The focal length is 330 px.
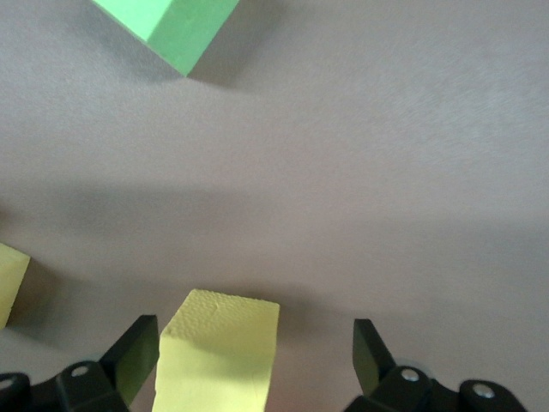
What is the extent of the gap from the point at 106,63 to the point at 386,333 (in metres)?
0.247

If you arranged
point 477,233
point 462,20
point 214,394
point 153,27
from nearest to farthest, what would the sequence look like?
point 153,27, point 214,394, point 462,20, point 477,233

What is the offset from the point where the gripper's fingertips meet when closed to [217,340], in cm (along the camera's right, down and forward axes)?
(-1.9, 0.3, 0.0)

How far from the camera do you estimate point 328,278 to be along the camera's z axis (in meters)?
0.217

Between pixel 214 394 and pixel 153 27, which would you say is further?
pixel 214 394

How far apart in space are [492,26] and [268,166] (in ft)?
0.491

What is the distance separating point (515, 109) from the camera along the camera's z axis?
194mm

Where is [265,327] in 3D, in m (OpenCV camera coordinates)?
(-0.007, 0.066, 0.186)

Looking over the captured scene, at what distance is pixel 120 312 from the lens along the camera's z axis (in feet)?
0.750

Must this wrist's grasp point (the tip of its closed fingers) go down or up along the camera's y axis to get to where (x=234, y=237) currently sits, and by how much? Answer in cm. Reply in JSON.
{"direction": "up", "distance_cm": 4.4}

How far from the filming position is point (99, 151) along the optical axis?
210 millimetres

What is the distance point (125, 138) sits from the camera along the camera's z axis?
8.19 inches

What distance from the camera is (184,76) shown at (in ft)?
0.654

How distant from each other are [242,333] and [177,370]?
3.6cm

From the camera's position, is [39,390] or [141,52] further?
[141,52]

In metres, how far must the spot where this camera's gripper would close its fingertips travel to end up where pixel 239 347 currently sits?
0.010

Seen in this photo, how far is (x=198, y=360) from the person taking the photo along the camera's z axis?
0.158 meters

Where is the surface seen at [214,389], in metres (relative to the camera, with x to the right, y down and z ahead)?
(-0.031, 0.087, 0.160)

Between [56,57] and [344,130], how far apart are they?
18.1 cm

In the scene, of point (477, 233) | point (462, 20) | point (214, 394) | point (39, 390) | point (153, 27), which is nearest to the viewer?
point (39, 390)

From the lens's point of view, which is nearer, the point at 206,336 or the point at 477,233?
the point at 206,336

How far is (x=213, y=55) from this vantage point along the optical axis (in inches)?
7.74

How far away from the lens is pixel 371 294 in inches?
8.55

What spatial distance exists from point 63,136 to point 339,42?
7.10 inches

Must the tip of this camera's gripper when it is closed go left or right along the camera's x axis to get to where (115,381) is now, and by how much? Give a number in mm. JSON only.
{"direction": "left", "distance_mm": 45}

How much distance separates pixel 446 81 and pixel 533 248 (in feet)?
0.385

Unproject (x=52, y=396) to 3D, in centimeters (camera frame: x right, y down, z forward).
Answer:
(-6.8, 5.6, 10.0)
